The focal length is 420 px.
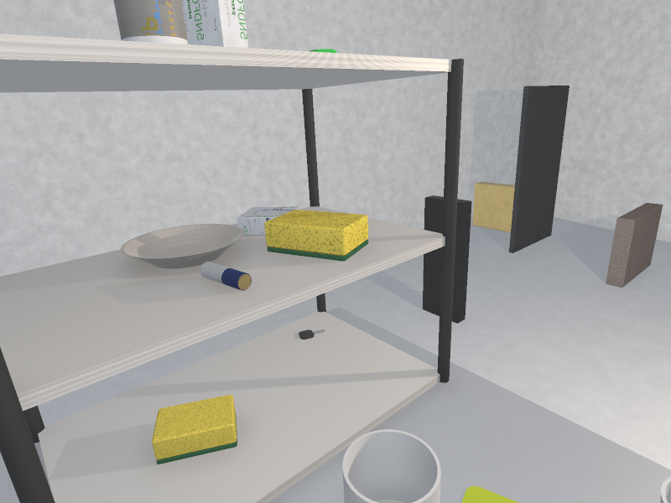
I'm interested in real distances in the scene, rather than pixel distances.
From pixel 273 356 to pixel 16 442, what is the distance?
1.453 feet

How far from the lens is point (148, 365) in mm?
1817

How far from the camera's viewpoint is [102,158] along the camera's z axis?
2390 millimetres

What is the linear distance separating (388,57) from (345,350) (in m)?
0.466

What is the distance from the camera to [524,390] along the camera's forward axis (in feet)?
5.046

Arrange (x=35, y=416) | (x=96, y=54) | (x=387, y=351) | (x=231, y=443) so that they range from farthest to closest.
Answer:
(x=387, y=351) > (x=35, y=416) > (x=231, y=443) > (x=96, y=54)

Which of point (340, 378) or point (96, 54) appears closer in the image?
point (96, 54)

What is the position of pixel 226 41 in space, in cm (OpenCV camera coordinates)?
(-11.7, -22.7, 45.1)

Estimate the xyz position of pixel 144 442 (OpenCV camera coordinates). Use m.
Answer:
(-0.243, 0.243, 0.531)

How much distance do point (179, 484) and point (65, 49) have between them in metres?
0.439

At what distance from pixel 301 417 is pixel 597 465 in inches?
14.06

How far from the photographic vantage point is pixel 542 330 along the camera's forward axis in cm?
192.8

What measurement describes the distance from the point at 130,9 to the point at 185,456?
1.545ft

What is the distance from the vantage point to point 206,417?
0.517 m

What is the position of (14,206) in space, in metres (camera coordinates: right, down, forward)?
(-1.742, -0.244, 2.263)

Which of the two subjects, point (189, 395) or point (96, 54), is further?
point (189, 395)

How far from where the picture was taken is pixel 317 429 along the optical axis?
0.537 meters

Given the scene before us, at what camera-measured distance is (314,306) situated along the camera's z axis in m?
2.283

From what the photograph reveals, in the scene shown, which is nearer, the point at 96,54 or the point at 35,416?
the point at 96,54

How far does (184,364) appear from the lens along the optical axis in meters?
1.810

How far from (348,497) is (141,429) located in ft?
1.075

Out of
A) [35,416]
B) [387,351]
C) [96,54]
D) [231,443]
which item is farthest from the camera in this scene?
[387,351]

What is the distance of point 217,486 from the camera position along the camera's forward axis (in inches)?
18.18
